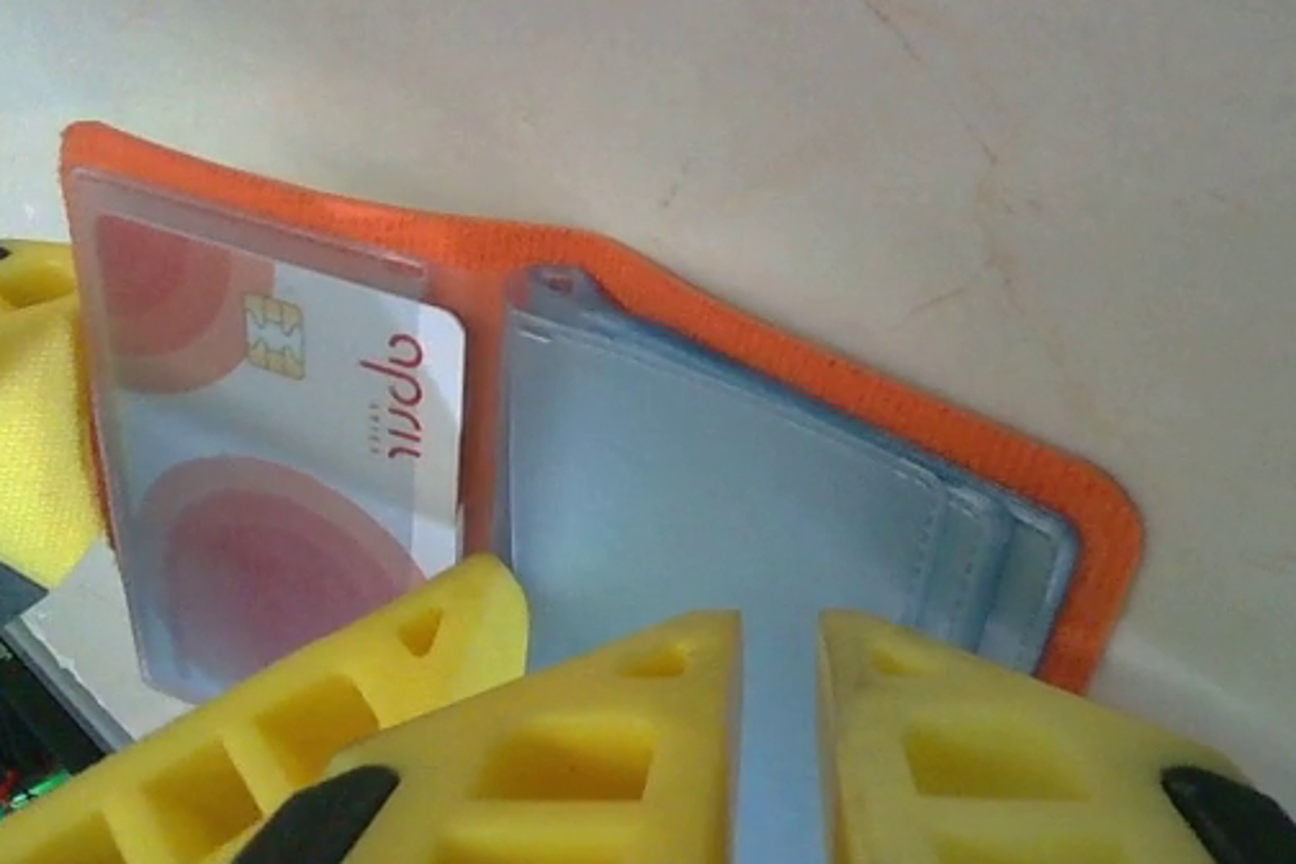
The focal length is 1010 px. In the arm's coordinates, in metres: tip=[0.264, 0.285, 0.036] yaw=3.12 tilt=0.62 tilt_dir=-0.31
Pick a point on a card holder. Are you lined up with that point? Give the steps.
Card holder: at (795, 369)
Where the gripper would land if it went straight down: (874, 568)
Offset right in the image: about -0.012 m
Offset up in the image: about 0.020 m
Image right, in the arm's axes = (cos(yaw), sin(yaw)) = (cos(3.12), sin(3.12)) = (-1.000, 0.022)
Image up, in the arm's axes = (-sin(yaw), cos(yaw)) = (-0.022, -1.000)
Move = offset right * image right + offset up * image up = -0.012 * (-1.000, 0.022) + 0.020 * (-0.022, -1.000) = (0.012, -0.020) m
Target = tip + move = (0.264, 0.285) + (0.012, -0.020) = (0.276, 0.265) m
Distance to move = sqrt(0.012^2 + (-0.020)^2) = 0.023 m
Lined up (within 0.02 m)? 0.023 >= 0.02, so no
